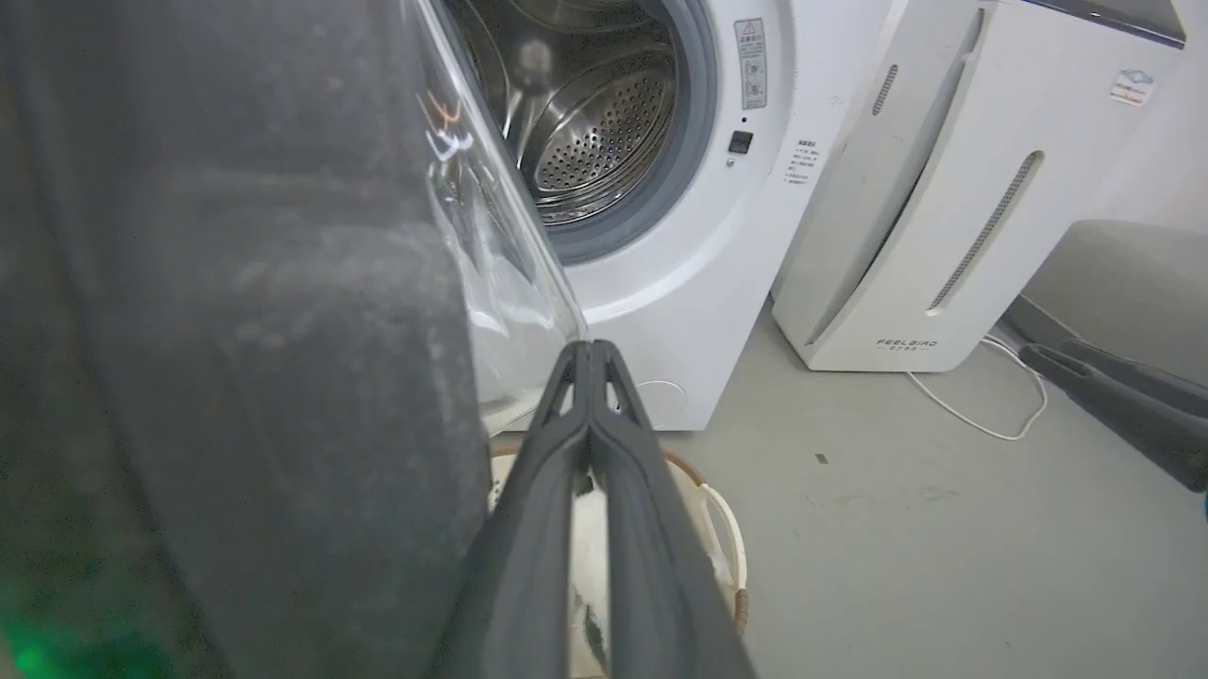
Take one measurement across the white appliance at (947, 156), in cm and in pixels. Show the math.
Real size ≈ 40.5 cm
Endpoints: (868, 105), (1064, 231)
Apparent size = √((1064 - 868)² + (231 - 105)²) = 233 px
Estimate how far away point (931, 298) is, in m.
0.848
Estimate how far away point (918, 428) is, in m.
0.885
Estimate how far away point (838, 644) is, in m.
0.550
